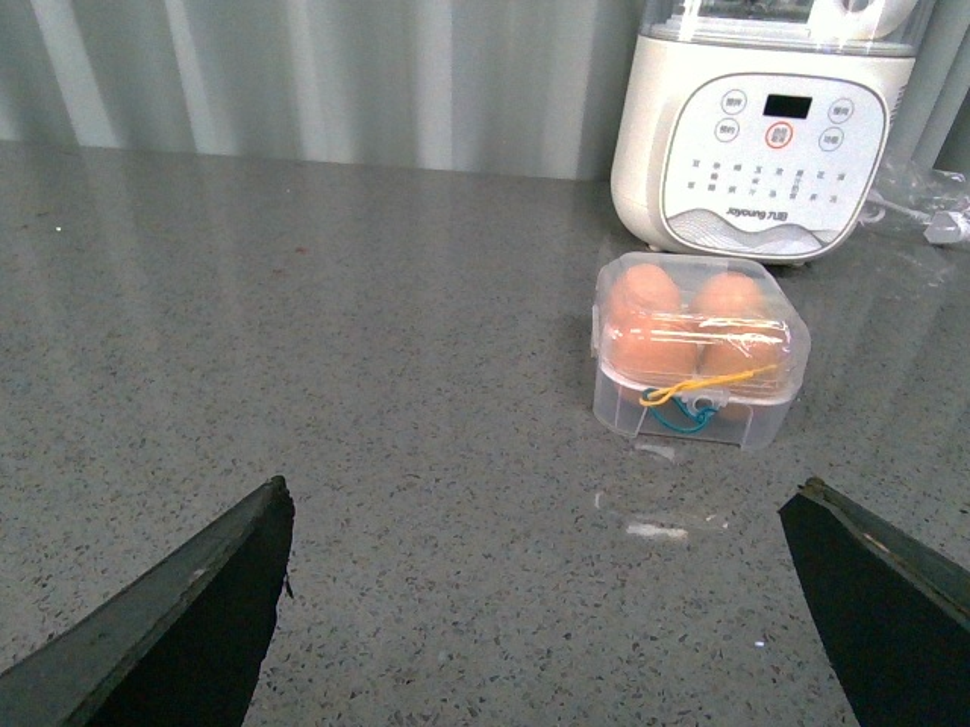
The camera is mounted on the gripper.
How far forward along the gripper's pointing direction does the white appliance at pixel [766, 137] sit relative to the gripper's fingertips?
Approx. 39.0 centimeters.

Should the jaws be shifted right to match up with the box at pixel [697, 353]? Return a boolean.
true

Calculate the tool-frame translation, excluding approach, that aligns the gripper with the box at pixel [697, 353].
The gripper should go 9.4 centimeters right and 6.7 centimeters down.

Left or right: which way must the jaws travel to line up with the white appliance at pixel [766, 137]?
Right, no doubt.

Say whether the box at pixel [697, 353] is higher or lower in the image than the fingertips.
The box at pixel [697, 353] is higher in the image.

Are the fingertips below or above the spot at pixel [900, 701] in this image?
In the image, the fingertips are above the spot at pixel [900, 701].

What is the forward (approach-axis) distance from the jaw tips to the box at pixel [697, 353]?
About 17.8 centimeters along the axis.

